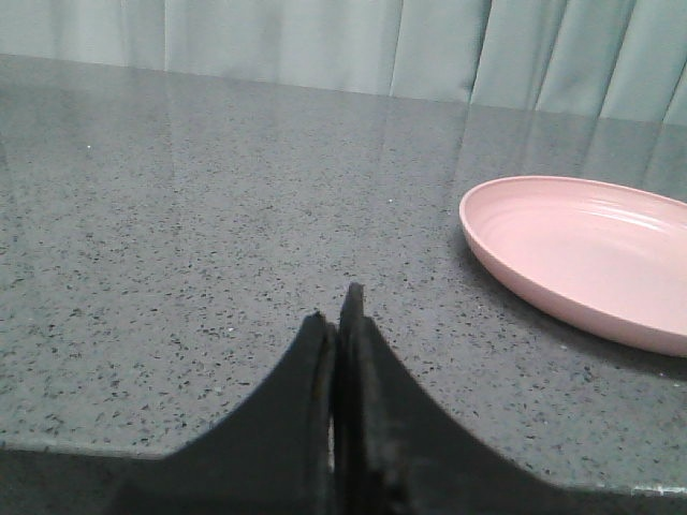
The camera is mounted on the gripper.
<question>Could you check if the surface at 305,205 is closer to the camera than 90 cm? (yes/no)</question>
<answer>yes</answer>
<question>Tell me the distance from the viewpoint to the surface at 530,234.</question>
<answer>I'd say 37.1 cm.</answer>
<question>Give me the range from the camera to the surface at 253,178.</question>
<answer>Maybe 42.3 cm.</answer>
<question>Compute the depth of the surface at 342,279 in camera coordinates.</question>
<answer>It's about 29.9 cm away.</answer>
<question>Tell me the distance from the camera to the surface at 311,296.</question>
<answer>Roughly 28.0 cm.</answer>
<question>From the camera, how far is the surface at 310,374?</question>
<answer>Around 8.5 cm.</answer>
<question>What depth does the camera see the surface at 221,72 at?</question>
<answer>Maybe 73.7 cm.</answer>
